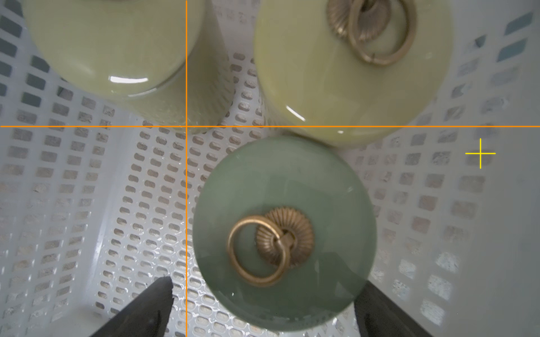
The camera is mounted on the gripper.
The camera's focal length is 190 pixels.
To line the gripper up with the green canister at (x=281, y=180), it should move 0.7 cm to the right and 5.1 cm up.
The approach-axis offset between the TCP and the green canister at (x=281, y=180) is 0.8 cm.
